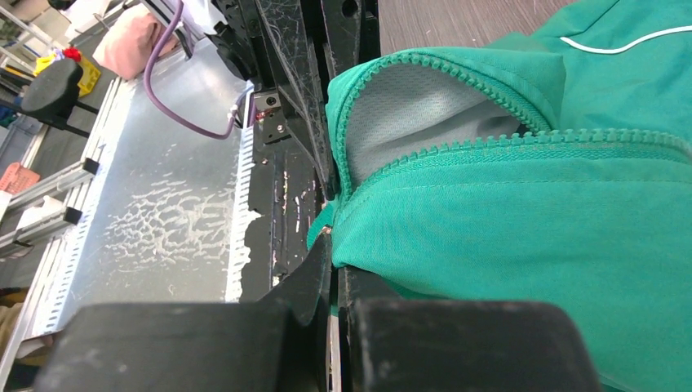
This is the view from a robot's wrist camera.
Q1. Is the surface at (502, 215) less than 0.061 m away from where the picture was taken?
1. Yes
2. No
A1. 2. No

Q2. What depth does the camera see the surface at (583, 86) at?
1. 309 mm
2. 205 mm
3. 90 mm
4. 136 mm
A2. 1. 309 mm

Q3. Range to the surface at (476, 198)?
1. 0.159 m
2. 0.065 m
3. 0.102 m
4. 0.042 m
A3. 3. 0.102 m

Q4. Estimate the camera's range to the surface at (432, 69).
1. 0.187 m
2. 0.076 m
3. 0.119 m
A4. 3. 0.119 m

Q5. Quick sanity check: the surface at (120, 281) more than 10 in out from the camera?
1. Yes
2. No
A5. 1. Yes

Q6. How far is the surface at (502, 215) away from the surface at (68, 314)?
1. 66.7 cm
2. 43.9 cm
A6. 1. 66.7 cm

